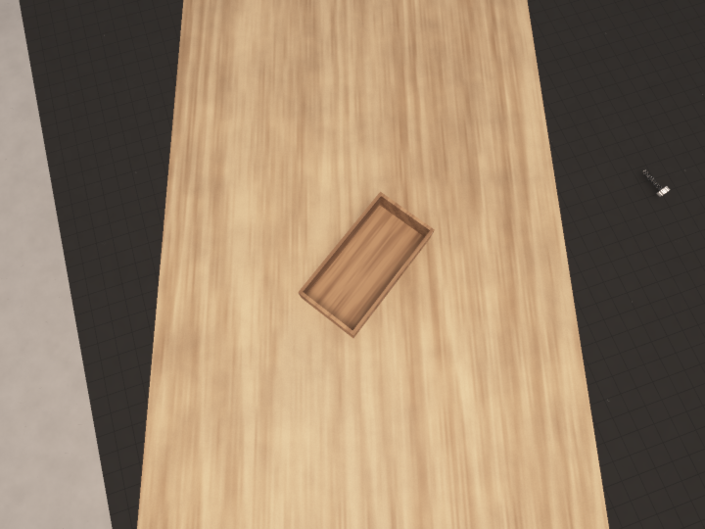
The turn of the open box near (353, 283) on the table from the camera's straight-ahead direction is 38°.
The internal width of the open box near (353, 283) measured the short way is 49mm.
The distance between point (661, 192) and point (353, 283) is 274mm.
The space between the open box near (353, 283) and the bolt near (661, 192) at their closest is 196mm.
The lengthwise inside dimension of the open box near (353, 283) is 101mm.
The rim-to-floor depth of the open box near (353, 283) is 20mm.
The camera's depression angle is 75°.
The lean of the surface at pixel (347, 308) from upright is 90°.
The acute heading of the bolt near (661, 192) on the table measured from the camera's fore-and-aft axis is 34°.
